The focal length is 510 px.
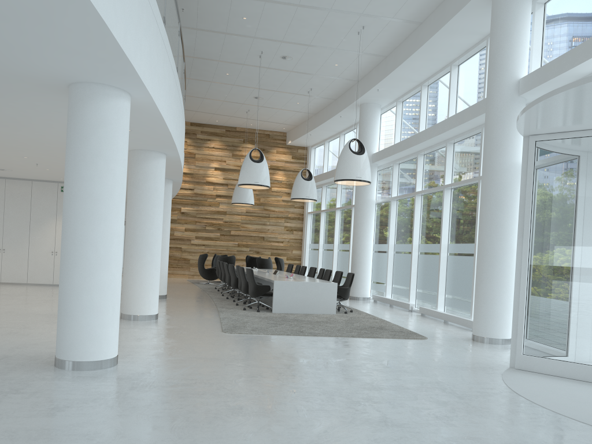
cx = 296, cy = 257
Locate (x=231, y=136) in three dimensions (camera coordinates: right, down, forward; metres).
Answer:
(-2.81, -5.29, 22.37)

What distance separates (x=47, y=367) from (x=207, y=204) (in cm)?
1699

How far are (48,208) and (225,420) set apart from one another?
13.1 meters

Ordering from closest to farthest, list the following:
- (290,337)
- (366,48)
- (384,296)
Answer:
(290,337), (366,48), (384,296)

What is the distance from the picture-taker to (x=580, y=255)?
6.43 m

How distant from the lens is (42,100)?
6.31 meters

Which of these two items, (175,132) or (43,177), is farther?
(43,177)

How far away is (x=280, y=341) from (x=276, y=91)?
11.4 metres

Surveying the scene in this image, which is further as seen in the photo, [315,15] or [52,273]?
[52,273]

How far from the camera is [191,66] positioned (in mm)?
15162

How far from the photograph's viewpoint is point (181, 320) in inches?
379

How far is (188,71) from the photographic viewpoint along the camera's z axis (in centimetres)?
1558

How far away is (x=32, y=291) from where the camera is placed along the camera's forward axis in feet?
44.1

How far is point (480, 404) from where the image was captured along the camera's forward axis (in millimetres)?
5082

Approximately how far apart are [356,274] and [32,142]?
9.87 meters

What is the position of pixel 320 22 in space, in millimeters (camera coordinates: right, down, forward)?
(566, -5402, 11802)

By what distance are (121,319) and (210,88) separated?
10.3 meters

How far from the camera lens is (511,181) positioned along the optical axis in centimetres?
882

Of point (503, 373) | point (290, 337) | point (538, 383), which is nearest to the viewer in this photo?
point (538, 383)

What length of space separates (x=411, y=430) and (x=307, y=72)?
508 inches

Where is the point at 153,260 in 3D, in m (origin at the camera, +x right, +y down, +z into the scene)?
(-2.62, 0.05, 9.41)

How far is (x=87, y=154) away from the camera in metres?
5.50
